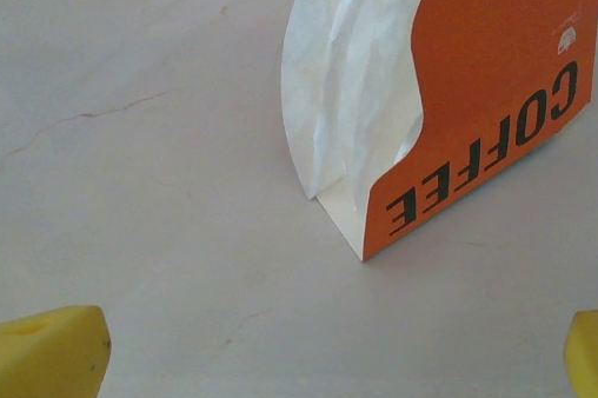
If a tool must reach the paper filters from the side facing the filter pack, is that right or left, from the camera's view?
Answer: right
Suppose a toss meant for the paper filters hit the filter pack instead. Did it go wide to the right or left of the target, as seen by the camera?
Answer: right
